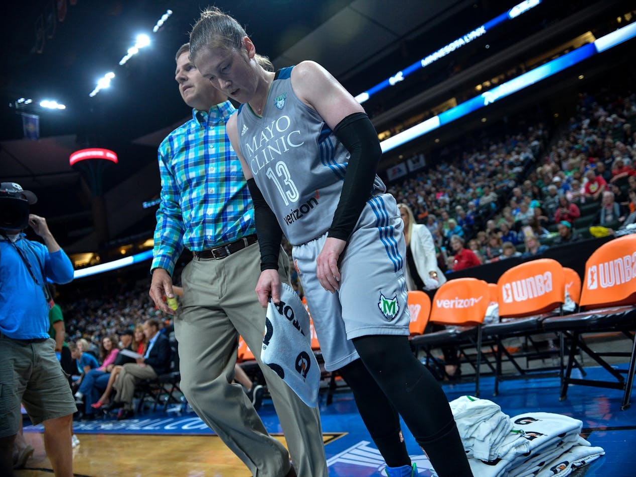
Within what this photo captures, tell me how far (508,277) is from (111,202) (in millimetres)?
25381

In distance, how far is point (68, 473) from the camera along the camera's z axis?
7.33 feet

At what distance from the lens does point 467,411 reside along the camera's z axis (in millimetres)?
1646

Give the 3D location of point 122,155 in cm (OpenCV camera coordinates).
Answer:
(-919, -390, 2205)

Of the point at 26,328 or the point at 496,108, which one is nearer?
the point at 26,328

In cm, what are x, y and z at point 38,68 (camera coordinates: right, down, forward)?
(-686, -419, 1161)

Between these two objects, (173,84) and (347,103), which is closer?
(347,103)

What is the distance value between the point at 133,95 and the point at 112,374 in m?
12.0

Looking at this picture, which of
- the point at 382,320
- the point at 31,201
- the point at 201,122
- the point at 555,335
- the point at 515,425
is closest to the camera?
the point at 382,320

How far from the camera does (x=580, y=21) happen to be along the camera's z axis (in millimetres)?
12677

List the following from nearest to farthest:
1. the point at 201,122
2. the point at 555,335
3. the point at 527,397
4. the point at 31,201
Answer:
the point at 201,122 < the point at 31,201 < the point at 527,397 < the point at 555,335

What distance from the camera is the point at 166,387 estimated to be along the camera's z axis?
32.4ft

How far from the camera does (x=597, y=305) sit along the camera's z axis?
282 centimetres

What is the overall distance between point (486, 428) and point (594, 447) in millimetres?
462

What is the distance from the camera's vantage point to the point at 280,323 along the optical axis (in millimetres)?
1442

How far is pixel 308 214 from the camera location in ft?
4.65

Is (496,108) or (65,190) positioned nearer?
(496,108)

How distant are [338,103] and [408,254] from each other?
3.95 metres

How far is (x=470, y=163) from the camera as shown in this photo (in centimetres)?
1500

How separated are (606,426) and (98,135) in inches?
830

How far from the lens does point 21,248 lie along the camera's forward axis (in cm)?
242

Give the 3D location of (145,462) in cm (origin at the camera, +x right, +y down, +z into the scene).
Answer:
(-113, 146, 306)

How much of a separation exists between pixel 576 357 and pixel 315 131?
4.24 m
